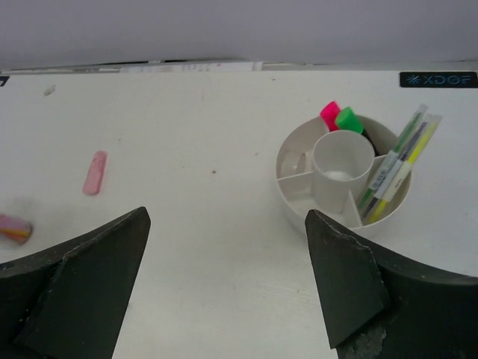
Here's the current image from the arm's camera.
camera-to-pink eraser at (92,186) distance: 20 in
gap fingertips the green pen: 9 in
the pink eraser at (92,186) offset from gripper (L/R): left by 10 in
